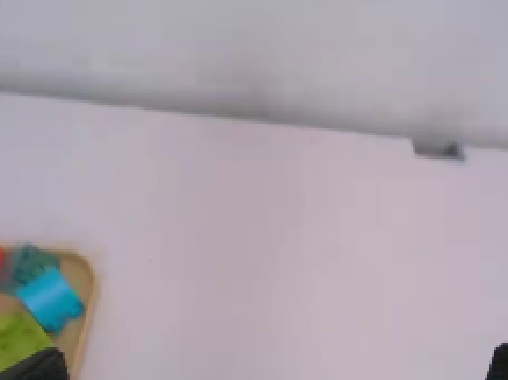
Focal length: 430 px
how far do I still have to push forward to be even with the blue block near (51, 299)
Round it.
Approximately 18 cm

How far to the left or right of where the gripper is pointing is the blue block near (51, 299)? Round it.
Left: 17 cm

